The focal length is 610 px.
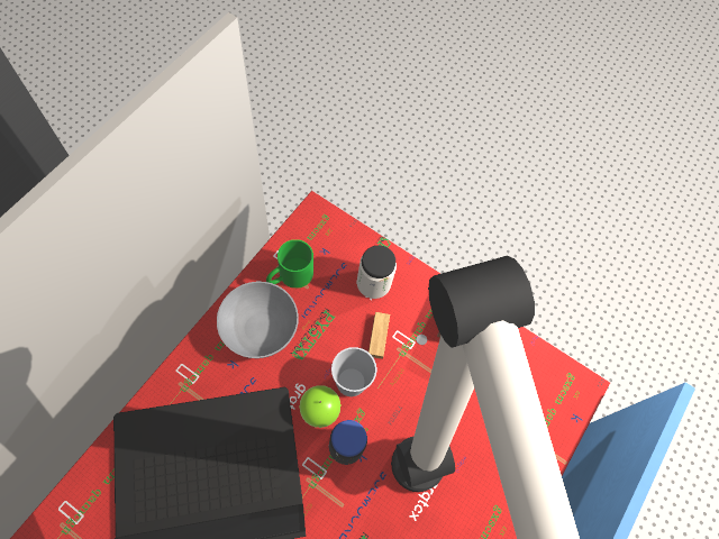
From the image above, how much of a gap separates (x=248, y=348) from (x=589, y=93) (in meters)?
2.092

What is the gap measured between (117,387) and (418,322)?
2.605 ft

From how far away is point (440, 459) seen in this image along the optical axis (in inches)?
40.25

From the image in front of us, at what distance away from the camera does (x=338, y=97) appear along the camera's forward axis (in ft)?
8.424

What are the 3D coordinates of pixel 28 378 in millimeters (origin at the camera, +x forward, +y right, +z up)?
(1170, -632, -209)

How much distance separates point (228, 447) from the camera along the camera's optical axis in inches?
45.87

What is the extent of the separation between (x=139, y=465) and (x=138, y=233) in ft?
1.457

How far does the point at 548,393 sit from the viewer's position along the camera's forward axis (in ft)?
4.143

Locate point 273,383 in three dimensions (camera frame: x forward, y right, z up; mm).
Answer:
(1233, -173, -230)

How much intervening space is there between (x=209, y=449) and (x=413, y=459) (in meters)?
0.394

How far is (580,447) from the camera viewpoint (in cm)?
147.8

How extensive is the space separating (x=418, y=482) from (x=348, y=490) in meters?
0.163

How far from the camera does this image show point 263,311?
1288 mm

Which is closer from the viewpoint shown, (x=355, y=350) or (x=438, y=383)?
(x=438, y=383)

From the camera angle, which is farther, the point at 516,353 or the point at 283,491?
the point at 283,491

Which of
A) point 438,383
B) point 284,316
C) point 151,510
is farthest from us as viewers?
point 284,316

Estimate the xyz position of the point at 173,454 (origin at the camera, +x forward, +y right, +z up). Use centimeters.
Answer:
(115.4, -35.0, -34.8)

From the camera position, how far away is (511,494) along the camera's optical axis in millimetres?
600

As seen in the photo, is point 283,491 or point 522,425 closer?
point 522,425

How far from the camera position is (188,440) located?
116.6cm

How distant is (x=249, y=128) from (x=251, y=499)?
2.543ft

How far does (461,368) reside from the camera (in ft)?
2.318

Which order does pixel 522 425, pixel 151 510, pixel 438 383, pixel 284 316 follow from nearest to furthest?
pixel 522 425 < pixel 438 383 < pixel 151 510 < pixel 284 316
